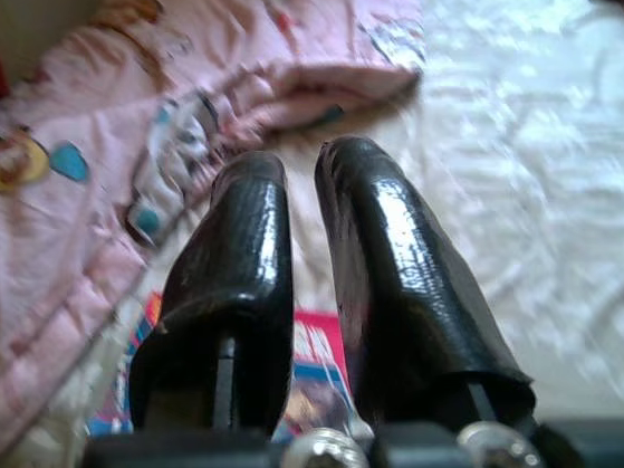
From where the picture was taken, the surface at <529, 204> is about 529 mm away.
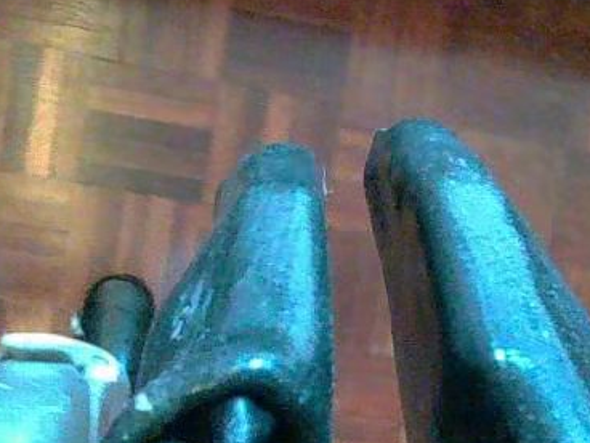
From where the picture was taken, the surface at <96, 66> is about 677 mm away.
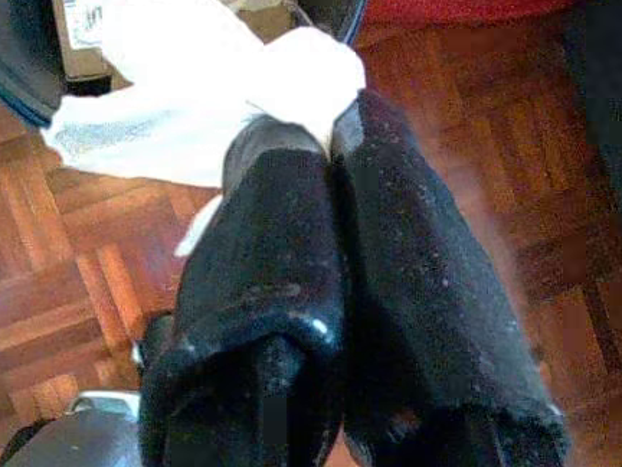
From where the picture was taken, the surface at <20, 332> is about 655 mm away.
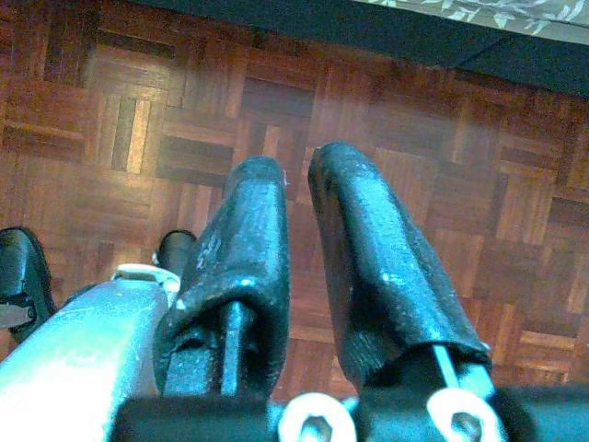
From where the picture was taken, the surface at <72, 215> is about 643 mm away.
